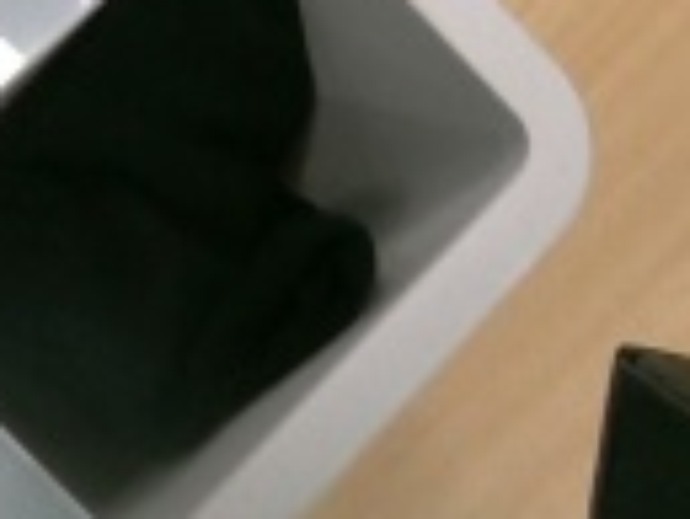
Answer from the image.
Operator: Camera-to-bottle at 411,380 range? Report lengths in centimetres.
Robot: bottle not found
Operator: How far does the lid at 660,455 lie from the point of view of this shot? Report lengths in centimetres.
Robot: not in frame
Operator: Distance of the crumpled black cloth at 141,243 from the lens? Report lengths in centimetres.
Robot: 16.5
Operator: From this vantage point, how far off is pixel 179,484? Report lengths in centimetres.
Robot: 15.6
